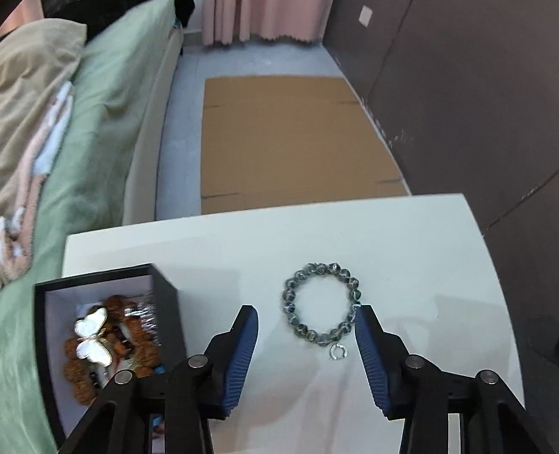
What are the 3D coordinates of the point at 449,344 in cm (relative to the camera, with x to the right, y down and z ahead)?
(15.1, 10.4, 18.0)

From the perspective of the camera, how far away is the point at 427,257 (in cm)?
21.8

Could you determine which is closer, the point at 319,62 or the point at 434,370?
the point at 434,370

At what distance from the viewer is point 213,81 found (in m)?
1.031

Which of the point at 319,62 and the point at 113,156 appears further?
the point at 319,62

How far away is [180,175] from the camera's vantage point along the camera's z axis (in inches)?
30.51

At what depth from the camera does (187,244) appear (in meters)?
0.205

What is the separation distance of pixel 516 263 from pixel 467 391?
62.2 centimetres

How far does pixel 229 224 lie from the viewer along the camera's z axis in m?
0.217

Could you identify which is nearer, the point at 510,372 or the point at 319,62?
the point at 510,372

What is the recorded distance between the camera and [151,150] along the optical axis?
1.922 ft

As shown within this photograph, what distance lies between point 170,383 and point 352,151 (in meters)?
0.933

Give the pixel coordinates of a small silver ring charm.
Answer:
(337, 352)

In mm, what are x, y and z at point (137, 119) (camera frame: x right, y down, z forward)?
(-313, -237, 474)

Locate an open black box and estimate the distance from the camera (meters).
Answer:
[104,339], 0.138 meters

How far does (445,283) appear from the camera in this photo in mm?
207

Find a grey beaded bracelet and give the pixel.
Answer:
(321,305)

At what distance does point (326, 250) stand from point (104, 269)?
19.3 cm

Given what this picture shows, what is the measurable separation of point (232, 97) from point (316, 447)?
3.654 ft

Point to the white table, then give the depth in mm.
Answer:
(408,246), 222 mm

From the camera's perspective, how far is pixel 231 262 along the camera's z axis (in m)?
0.202
